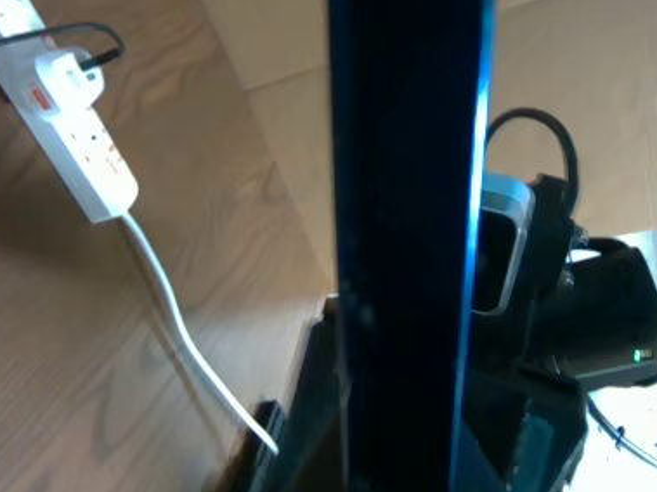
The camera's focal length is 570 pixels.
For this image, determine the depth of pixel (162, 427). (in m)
0.584m
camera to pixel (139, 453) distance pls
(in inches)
21.6in
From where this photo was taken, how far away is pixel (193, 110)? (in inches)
30.5in
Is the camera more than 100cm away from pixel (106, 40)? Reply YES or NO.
NO
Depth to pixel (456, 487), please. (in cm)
6.2cm
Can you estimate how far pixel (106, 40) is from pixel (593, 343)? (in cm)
59.7cm
